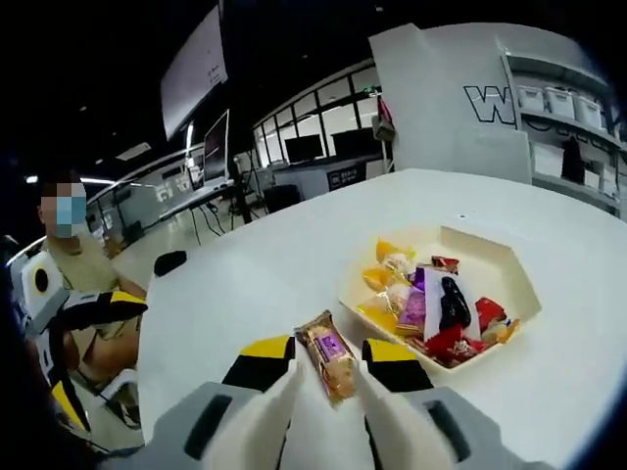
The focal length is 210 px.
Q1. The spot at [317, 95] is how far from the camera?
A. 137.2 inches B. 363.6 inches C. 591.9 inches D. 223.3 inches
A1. A.

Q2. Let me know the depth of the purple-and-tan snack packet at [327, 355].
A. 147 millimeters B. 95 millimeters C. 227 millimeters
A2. A.

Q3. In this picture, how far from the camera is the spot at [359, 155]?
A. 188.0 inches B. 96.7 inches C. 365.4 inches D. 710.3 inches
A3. B.

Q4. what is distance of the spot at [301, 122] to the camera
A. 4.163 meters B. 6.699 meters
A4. A.

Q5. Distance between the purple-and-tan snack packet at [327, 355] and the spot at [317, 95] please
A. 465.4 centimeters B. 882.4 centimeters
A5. A.

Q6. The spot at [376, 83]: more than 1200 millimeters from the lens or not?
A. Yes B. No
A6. A.

